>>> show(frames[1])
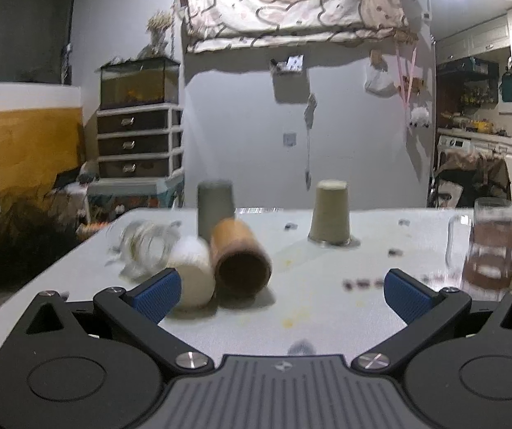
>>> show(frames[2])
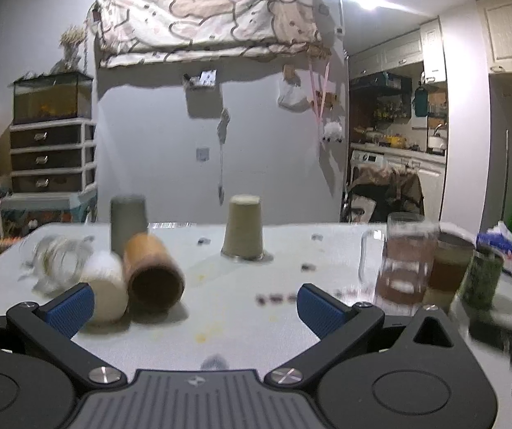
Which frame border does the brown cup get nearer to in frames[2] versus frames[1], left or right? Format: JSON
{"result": "left"}

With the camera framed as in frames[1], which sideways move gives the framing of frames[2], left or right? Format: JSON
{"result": "right"}

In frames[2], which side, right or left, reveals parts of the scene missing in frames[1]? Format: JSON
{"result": "right"}

